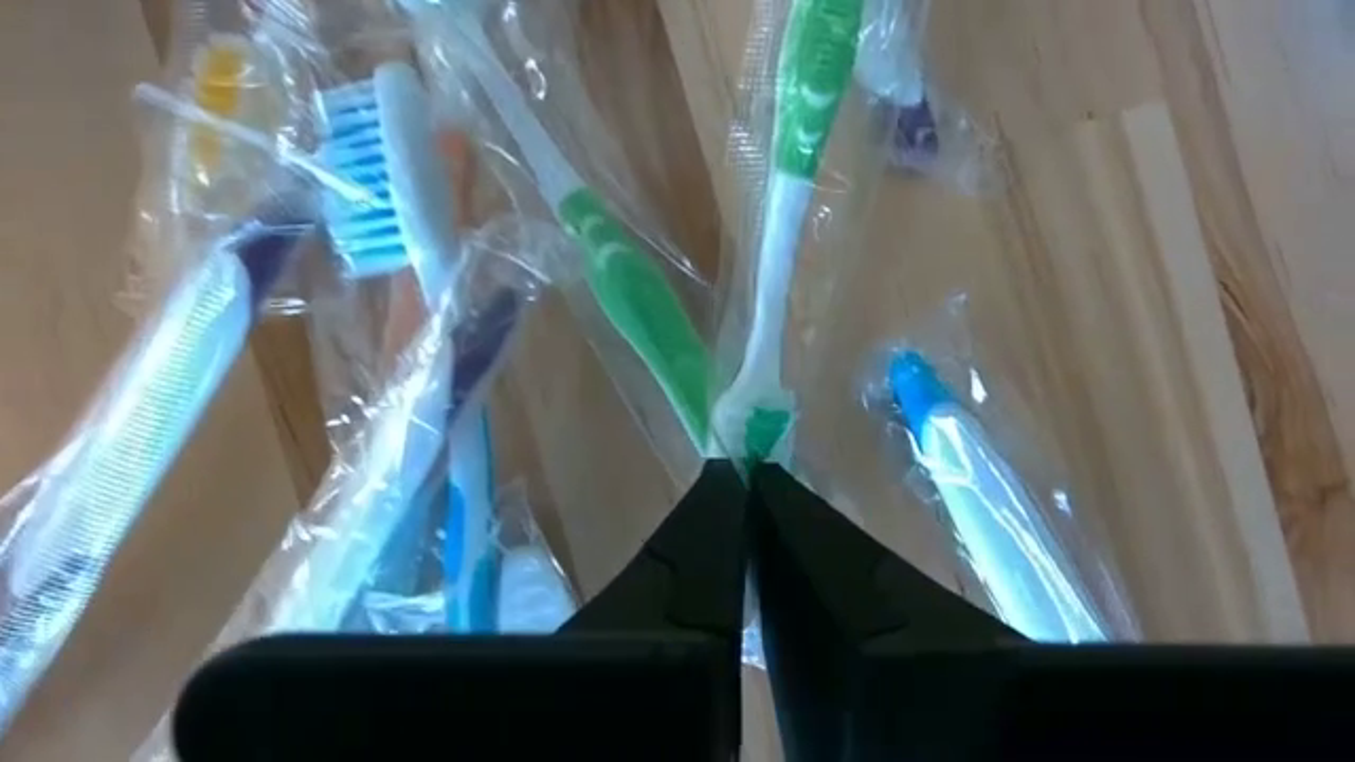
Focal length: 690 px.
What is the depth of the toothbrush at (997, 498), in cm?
12.1
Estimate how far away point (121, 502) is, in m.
0.098
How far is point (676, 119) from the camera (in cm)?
12.2
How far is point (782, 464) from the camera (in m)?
0.116
